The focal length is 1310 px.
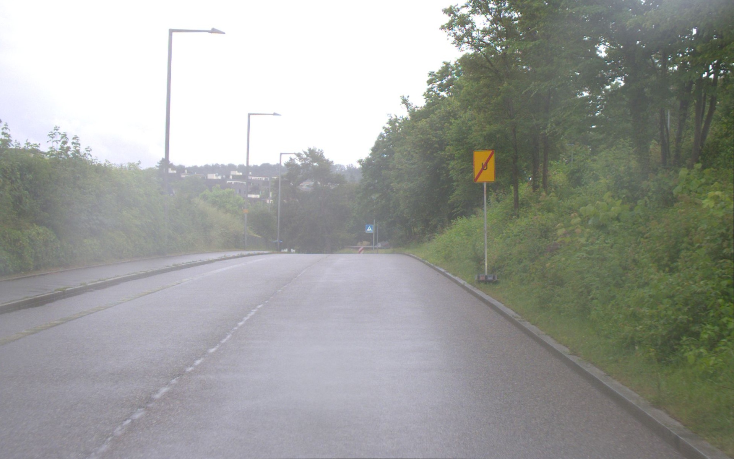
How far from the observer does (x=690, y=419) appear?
8757 millimetres

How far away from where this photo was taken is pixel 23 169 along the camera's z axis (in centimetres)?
3021

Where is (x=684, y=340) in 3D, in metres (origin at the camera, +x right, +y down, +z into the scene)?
(2.78, 1.00, 11.38)

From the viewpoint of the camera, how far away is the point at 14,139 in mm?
30552

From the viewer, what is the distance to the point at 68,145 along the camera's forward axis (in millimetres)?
37057

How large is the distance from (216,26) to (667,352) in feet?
123

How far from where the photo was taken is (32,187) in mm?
30246

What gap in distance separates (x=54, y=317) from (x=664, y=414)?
10877mm

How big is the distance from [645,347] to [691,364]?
53.4 inches

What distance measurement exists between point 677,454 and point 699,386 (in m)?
1.69

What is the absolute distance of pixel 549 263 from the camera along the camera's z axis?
2107cm

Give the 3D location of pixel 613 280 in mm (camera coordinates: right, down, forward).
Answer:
(3060, 681, 16100)

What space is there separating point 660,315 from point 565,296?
3919 millimetres

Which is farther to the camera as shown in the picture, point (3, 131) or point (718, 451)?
point (3, 131)

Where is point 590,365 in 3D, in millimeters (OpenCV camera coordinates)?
(2082, 1282, 12064)

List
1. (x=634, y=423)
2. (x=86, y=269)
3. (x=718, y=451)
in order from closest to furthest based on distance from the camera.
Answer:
1. (x=718, y=451)
2. (x=634, y=423)
3. (x=86, y=269)

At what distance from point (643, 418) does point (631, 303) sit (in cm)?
584

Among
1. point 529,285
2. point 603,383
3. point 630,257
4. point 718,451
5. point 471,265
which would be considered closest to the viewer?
point 718,451

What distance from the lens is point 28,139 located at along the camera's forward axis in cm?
3192

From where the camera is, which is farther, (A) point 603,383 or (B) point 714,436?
(A) point 603,383

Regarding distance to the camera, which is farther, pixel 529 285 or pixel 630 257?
pixel 529 285

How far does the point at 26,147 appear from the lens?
30896mm

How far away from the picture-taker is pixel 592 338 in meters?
13.9
